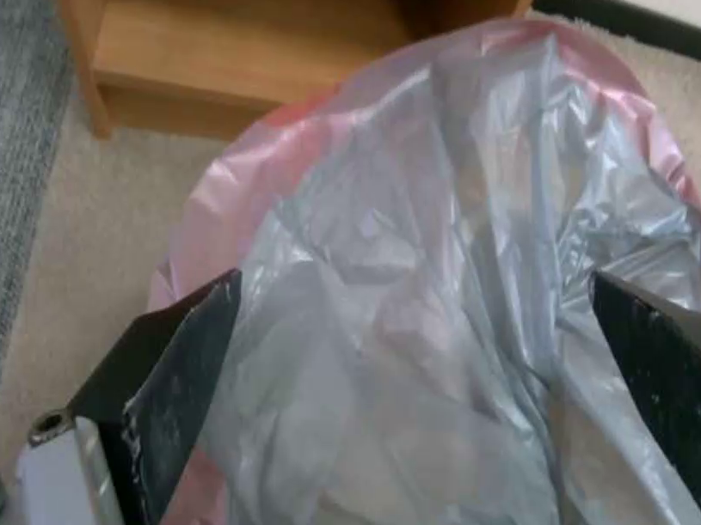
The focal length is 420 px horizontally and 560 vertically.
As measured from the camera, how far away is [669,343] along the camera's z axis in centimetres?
8.7

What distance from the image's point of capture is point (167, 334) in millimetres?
91

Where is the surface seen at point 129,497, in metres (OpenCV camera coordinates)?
(-0.040, 0.032, 0.077)

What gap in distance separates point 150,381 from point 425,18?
0.554 metres

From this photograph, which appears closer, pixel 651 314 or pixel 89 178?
pixel 651 314

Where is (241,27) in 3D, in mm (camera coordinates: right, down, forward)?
(-116, -188, 458)

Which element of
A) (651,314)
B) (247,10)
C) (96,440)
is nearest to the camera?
(96,440)

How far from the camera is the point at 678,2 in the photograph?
0.787 meters

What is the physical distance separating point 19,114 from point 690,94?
1105mm

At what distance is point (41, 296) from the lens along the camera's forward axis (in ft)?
1.218

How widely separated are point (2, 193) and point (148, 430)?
16.72 inches

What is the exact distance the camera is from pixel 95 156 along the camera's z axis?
43.2 centimetres

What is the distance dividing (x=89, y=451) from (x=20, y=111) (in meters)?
0.479

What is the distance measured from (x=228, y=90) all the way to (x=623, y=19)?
0.807 metres

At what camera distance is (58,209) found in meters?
0.403

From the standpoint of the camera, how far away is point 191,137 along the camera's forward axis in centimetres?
46.4

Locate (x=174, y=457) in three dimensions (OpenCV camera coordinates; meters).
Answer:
(-0.037, 0.031, 0.090)

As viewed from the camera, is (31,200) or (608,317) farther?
(31,200)

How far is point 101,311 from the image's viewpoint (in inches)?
14.90

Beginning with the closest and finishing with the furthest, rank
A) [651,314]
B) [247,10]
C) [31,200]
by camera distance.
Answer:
[651,314]
[31,200]
[247,10]

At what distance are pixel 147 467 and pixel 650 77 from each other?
1009mm

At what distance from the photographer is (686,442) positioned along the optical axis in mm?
82

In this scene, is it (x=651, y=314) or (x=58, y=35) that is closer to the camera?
(x=651, y=314)
